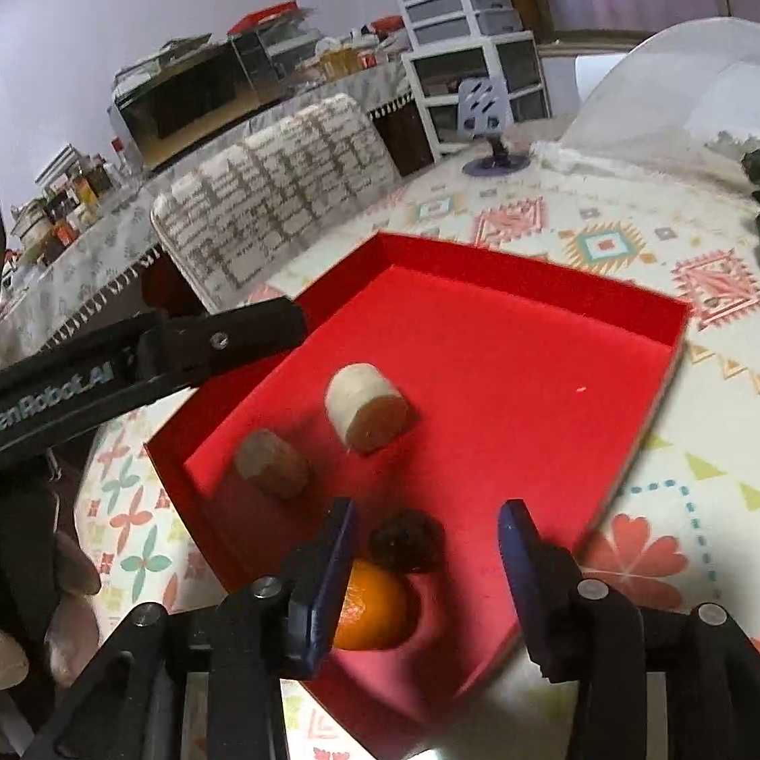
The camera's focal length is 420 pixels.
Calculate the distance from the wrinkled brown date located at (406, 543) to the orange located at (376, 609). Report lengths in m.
roughly 0.03 m
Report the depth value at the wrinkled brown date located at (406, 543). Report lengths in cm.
I'd estimate 15 cm.
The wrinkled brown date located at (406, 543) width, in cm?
I'd say 3 cm.
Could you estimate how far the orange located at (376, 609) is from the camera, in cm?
13 cm, roughly.
